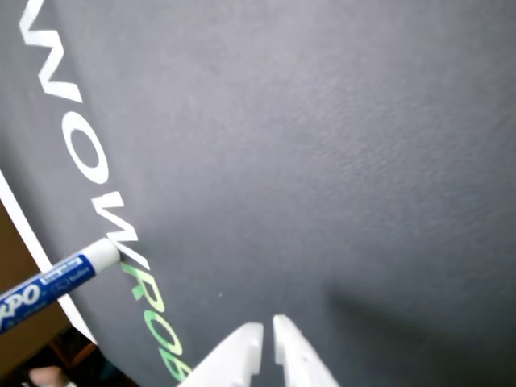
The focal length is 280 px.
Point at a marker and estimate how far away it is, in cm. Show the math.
Pixel: (56, 284)
Edges: (46, 272), (61, 295)
Size in pixels = √((61 - 46)² + (295 - 272)²) = 27 px
True size ≈ 1.6 cm
Distance = focal length × true size / size in pixels = 280 × 1.6 / 27 = 16.6 cm
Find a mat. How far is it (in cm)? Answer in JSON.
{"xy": [322, 144], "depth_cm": 7.2}
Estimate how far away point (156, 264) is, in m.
0.156
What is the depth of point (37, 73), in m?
0.142
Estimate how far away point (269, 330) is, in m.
0.120
